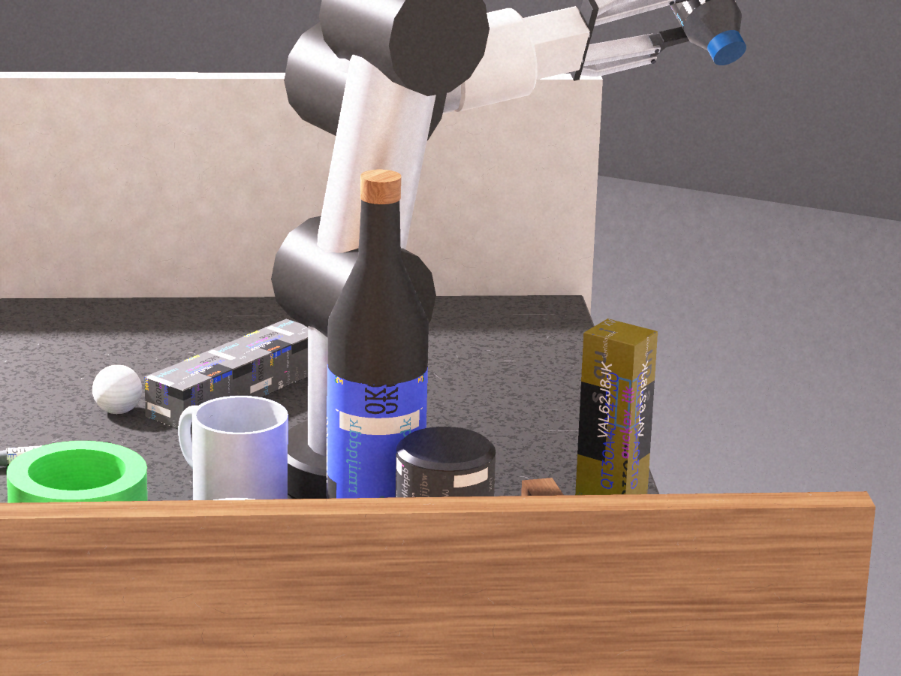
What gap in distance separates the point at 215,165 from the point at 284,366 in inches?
10.69

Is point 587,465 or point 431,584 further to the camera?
point 587,465

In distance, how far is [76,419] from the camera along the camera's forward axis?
6.840ft

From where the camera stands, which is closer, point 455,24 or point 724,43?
point 455,24

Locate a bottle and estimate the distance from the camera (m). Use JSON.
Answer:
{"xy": [375, 353], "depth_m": 1.781}

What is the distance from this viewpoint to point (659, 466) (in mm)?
3645

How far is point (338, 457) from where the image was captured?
1826 millimetres

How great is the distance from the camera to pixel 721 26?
201.0cm

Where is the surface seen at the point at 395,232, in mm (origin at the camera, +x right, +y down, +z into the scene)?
(-41, -78, 1776)

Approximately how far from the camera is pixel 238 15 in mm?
5168

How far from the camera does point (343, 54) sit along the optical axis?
6.171ft

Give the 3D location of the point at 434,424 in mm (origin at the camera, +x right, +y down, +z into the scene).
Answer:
(-14, 76, 2095)

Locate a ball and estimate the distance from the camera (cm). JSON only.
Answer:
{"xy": [117, 389], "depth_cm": 207.3}

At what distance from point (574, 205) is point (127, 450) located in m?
0.639

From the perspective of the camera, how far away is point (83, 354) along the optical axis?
2.223 metres

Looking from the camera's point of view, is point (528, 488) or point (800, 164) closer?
point (528, 488)

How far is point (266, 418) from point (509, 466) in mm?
221

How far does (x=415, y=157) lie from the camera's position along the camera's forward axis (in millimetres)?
1872

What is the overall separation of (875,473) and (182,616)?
243.5 cm
